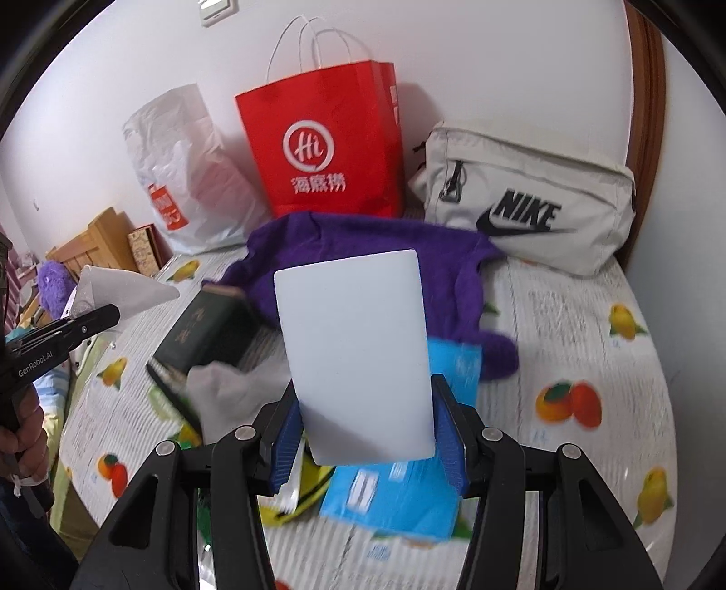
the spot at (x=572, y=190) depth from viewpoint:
27.6 cm
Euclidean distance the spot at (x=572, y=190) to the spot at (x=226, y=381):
46.1 cm
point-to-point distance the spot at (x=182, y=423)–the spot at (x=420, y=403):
30.1 cm
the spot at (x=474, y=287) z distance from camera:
29.3 cm
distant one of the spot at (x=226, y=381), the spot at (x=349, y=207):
The spot at (x=349, y=207)
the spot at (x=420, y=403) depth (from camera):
9.5 cm
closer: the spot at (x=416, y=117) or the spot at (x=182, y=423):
The spot at (x=182, y=423)
